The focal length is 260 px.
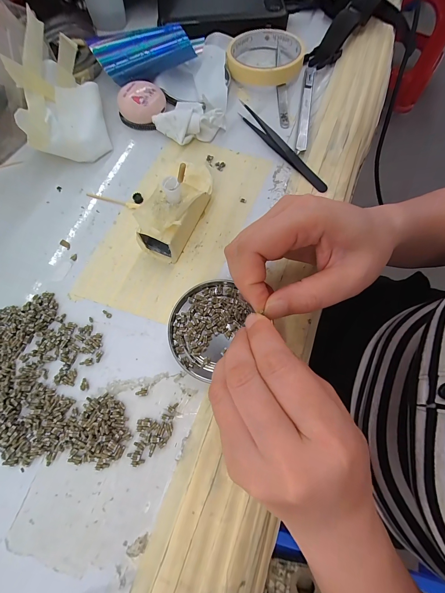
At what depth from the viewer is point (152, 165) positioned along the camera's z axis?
0.861 ft

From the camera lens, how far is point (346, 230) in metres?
0.150

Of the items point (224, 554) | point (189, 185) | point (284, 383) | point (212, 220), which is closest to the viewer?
point (284, 383)

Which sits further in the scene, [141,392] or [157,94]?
[157,94]

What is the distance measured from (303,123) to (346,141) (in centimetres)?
4.8

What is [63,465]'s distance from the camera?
0.578 ft

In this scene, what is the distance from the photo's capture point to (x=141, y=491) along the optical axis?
17.4cm

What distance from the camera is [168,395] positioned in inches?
7.60

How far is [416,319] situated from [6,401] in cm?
37.9

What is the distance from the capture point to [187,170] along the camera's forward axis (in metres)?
0.218

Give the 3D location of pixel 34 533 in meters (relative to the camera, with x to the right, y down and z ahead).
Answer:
(-0.119, 0.150, 0.165)

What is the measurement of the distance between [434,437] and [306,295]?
0.141 metres

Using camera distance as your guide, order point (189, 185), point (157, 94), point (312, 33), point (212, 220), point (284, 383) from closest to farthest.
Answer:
point (284, 383) < point (189, 185) < point (212, 220) < point (157, 94) < point (312, 33)

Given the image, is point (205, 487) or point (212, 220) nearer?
point (205, 487)

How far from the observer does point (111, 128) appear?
278 millimetres

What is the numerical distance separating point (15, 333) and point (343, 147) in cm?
34.5

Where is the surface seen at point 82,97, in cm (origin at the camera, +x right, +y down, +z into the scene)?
(-14.3, -20.3, 26.5)

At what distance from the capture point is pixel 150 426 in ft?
0.601

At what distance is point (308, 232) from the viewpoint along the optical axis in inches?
5.79

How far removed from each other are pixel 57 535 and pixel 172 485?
75mm

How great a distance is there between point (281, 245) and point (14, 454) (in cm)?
22.2

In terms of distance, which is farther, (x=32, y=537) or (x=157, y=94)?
(x=157, y=94)

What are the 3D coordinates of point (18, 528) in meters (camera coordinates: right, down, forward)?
(-0.130, 0.148, 0.166)
